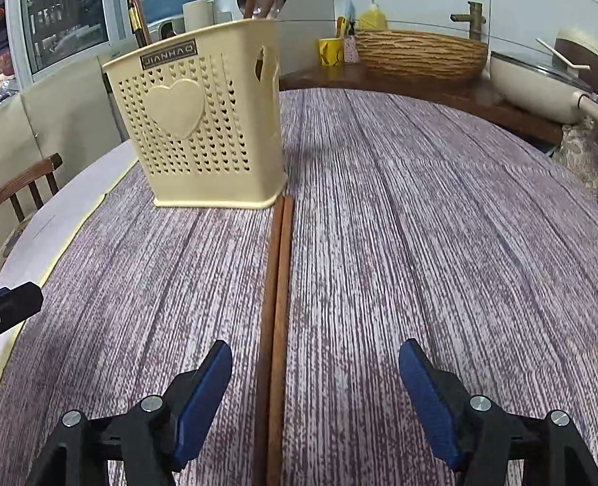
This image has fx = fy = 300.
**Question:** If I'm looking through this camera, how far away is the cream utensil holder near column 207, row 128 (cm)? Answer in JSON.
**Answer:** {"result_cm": 21.1}

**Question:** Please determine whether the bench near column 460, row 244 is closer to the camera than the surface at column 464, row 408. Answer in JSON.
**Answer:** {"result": false}

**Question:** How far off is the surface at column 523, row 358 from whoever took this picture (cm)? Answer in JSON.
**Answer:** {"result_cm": 12.4}

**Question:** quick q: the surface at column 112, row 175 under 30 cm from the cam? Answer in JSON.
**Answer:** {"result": false}

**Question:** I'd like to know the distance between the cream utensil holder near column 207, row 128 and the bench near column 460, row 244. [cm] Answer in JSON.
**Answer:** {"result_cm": 20.9}

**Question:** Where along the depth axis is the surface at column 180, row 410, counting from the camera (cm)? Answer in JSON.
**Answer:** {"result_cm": 7.0}

